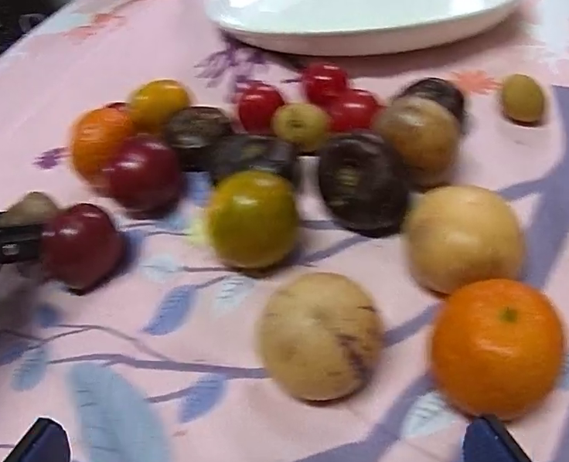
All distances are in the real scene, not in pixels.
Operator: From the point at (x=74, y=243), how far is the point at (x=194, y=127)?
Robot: Approx. 9.5 cm
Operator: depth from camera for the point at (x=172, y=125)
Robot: Approx. 25.8 cm
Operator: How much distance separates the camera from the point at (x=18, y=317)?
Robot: Approx. 20.9 cm
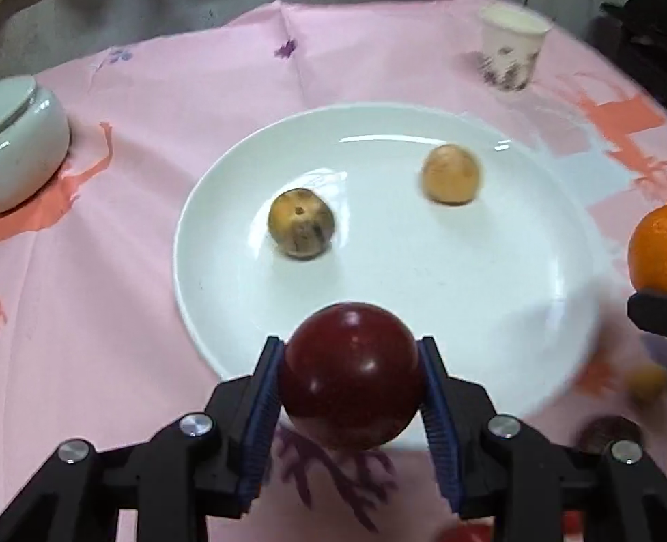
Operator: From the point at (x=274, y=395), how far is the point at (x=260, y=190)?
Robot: Approx. 19.7 cm
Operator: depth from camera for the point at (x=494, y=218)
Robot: Approx. 26.9 cm
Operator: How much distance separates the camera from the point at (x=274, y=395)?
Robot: Approx. 10.2 cm
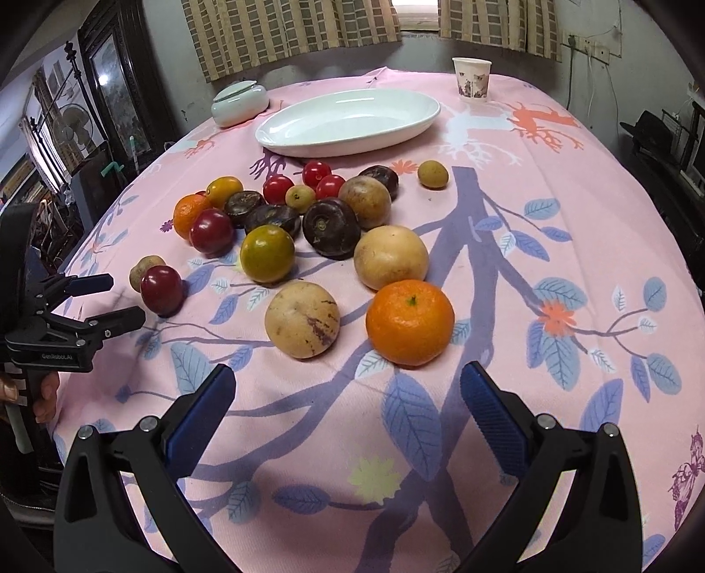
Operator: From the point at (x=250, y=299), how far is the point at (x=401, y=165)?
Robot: Approx. 19.4 cm
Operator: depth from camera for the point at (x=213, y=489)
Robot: Approx. 10.2 cm
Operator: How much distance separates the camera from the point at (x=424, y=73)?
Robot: Approx. 48.8 cm
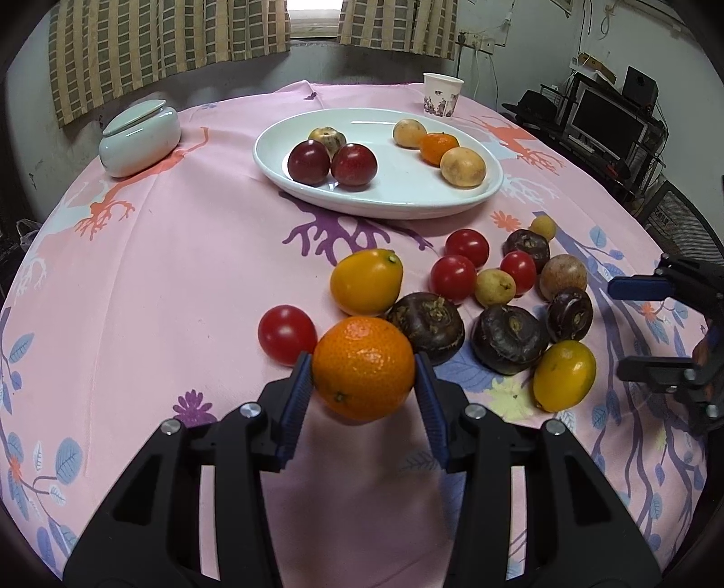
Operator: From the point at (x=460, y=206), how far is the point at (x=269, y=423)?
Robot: Approx. 17.7 cm
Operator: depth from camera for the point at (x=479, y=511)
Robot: Approx. 4.0 cm
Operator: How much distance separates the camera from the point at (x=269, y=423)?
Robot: Approx. 7.3 cm
